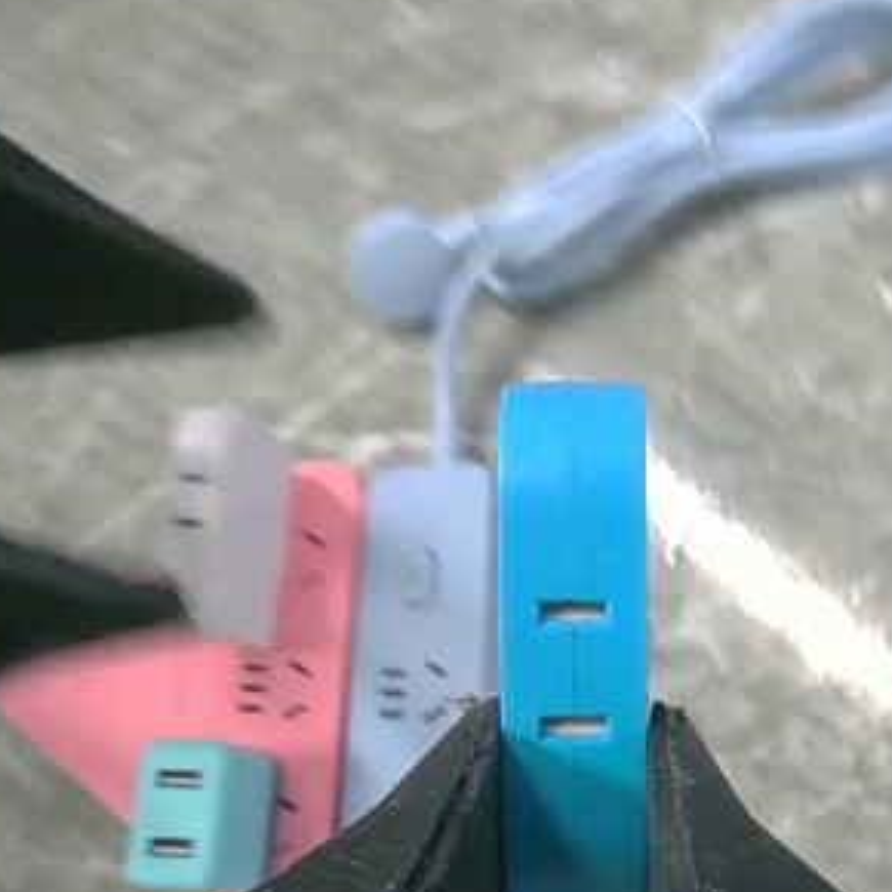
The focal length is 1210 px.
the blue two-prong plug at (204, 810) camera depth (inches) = 12.6
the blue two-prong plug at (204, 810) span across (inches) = 1.5
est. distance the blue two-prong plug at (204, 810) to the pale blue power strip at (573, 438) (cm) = 22.8
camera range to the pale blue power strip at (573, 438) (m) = 0.132
